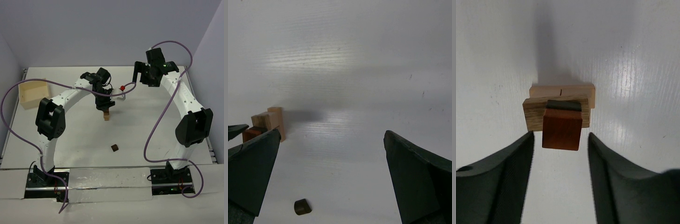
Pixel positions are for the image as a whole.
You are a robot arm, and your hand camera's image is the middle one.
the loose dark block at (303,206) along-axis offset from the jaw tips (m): 0.019
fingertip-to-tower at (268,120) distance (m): 0.227
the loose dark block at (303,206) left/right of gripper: left
